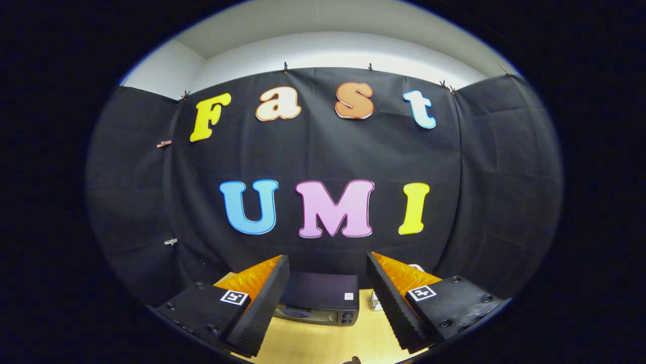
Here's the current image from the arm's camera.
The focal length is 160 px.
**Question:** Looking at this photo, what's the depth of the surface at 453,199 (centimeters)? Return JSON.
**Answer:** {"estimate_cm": 74}

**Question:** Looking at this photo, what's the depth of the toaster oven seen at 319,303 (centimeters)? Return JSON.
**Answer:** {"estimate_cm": 41}

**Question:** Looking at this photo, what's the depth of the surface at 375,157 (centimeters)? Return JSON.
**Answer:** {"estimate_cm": 73}

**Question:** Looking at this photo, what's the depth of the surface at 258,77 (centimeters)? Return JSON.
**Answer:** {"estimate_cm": 70}

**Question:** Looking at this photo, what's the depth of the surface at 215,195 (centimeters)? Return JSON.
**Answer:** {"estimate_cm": 75}

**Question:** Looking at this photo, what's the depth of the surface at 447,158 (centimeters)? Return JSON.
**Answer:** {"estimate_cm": 73}

